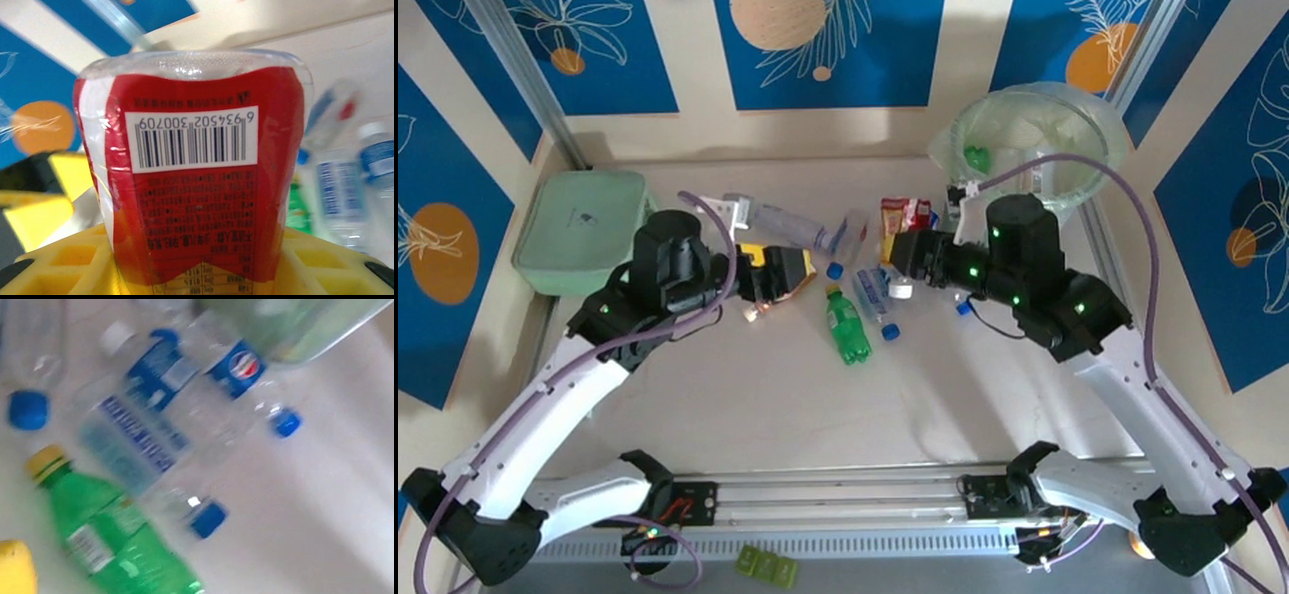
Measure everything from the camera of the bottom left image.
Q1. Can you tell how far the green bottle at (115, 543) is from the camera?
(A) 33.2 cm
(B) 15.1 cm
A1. A

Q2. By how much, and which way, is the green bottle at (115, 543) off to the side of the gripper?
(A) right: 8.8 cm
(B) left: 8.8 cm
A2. B

